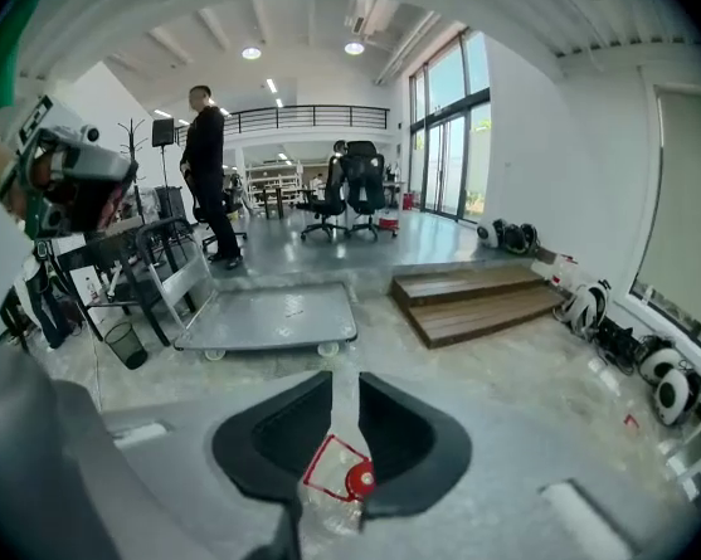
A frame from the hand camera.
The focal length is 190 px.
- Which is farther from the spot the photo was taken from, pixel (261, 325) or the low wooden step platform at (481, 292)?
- the low wooden step platform at (481, 292)
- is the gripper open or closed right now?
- it's slightly open, with a narrow gap between the two black fingers.
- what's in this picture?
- a wide-angle view from a gripper in a bright, white-walled workspace, with a flat platform cart, wooden steps, black office chairs, a person in dark clothes standing on the left, and tall windows at the back.
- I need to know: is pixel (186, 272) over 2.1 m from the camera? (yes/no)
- no
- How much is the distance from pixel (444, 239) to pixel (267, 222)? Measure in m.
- 3.30 m
